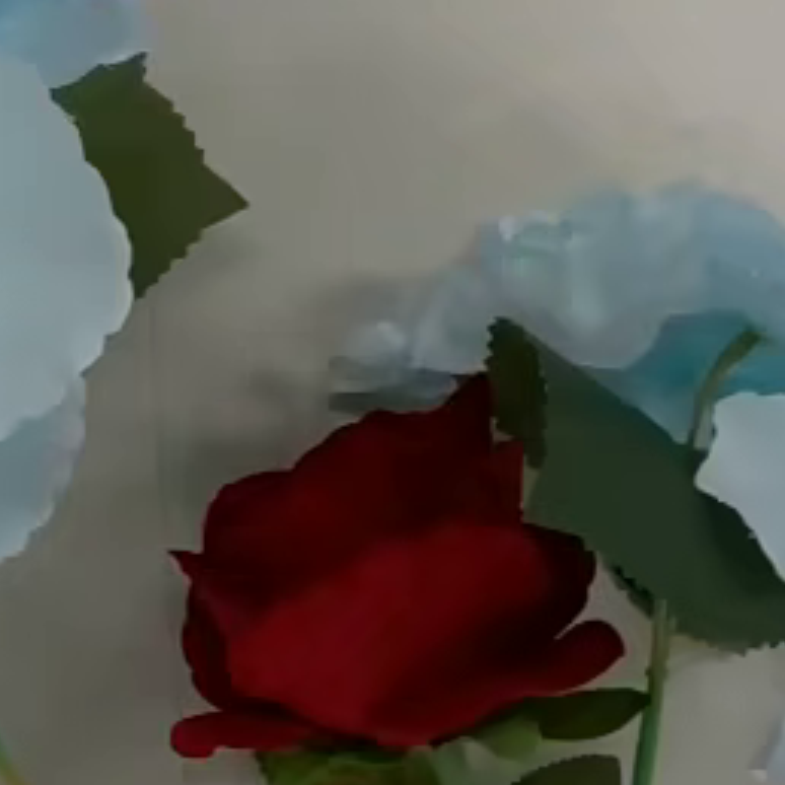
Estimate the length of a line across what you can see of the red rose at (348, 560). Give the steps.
Actual size ≈ 6.0 cm
Endpoints: (308, 451), (419, 747)
Size in the image = √((419 − 308)² + (747 − 451)²) = 316 px
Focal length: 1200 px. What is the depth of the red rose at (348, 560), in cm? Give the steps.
Depth = focal length × actual size / size in the image = 1200 × 6.0 / 316 = 22.8 cm
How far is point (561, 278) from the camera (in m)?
0.237
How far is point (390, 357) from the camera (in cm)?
28.0
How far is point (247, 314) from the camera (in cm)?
27.5
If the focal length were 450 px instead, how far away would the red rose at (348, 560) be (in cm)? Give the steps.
Depth = focal length × actual size / size in the image = 450 × 6.0 / 316 = 8.5 cm
